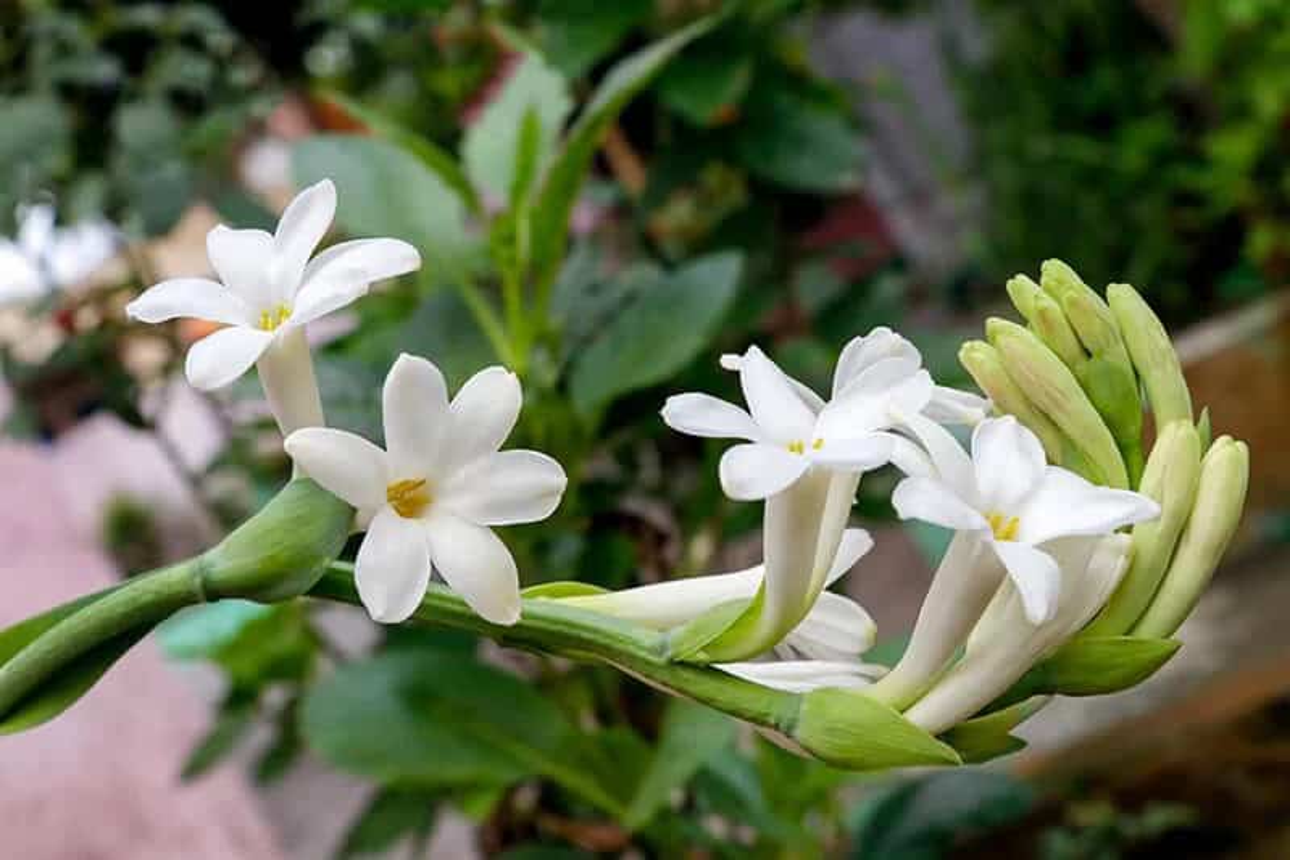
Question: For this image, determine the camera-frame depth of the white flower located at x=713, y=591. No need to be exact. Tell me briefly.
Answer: Around 0.33 m.

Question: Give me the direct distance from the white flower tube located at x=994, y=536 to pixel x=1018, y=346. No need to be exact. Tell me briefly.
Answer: Best guess: 0.04 m.

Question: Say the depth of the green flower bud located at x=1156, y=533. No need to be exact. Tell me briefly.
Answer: Roughly 0.31 m.

